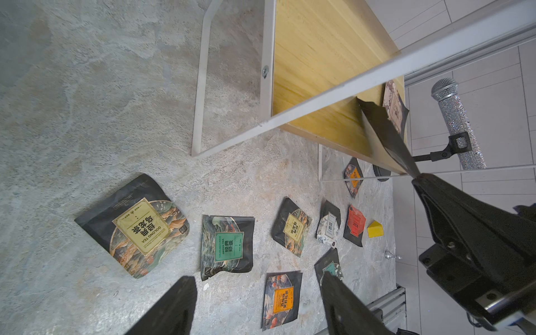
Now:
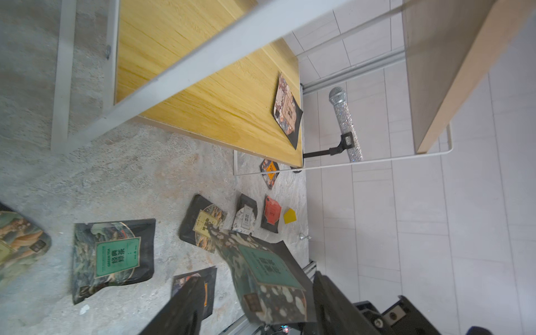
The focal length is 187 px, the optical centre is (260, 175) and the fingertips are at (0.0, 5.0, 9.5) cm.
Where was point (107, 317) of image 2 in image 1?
[220, 298]
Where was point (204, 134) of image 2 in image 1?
[326, 137]
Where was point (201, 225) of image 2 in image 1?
[290, 227]
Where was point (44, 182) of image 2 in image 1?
[186, 181]
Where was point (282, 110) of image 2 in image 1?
[390, 111]
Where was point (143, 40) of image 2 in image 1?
[287, 57]
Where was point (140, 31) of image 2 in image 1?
[285, 49]
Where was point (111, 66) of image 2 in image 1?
[268, 83]
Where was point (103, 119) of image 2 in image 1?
[258, 127]
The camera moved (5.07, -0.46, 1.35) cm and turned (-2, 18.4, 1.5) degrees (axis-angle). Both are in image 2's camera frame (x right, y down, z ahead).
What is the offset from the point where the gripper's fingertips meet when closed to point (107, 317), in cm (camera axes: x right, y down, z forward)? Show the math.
Match in image 1: (220, 298)
Lens distortion: small
Without the rotation = (220, 298) rotated by (2, -18.4, -1.5) degrees = (156, 306)
Disparity in x = 156 - 107 = 49 px
Pixels from centre = 156 - 260 = -104 px
Depth = (focal length * move right - pixels from centre * move ahead) / disparity = (187 * 5.07 - (-104) * 1.35) / 49 = (948.09 - (-140.4)) / 49 = 1088.49 / 49 = 22.2 cm
Right of the camera: about -18.2 cm
Down from the camera: about 15.8 cm
From the fingertips = (right, down, depth) - fingertips = (-18.2, 15.8, 22.2) - (0.0, 5.0, 9.5) = (-18.2, 10.8, 12.7) cm
Between the fingers? no
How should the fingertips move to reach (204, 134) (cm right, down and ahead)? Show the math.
Match in image 1: (326, 137)
Lens distortion: small
Without the rotation = (326, 137) rotated by (2, -18.4, -1.5) degrees = (263, 132)
Disparity in x = 263 - 204 = 59 px
Pixels from centre = 263 - 260 = 3 px
Depth = (focal length * move right - pixels from centre * move ahead) / disparity = (187 * 5.07 - 3 * 1.35) / 59 = (948.09 - 4.05) / 59 = 944.04 / 59 = 16.0 cm
Right of the camera: about -4.8 cm
Down from the camera: about -3.3 cm
From the fingertips = (right, down, depth) - fingertips = (-4.8, -3.3, 16.0) - (0.0, 5.0, 9.5) = (-4.8, -8.3, 6.5) cm
Between the fingers? no
